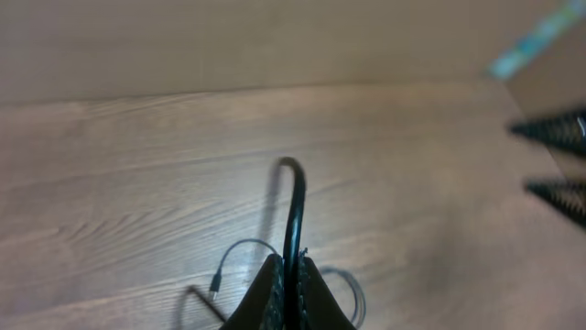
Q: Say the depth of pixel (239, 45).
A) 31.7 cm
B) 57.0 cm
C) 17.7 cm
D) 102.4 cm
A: B)
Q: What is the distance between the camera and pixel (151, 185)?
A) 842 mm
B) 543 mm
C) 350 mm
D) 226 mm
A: B)
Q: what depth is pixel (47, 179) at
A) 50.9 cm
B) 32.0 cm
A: A)
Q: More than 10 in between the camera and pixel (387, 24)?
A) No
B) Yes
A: B)
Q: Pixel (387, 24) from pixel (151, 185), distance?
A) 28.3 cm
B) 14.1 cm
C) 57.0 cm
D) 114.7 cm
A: C)
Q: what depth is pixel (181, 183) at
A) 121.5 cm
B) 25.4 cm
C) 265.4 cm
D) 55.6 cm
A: D)
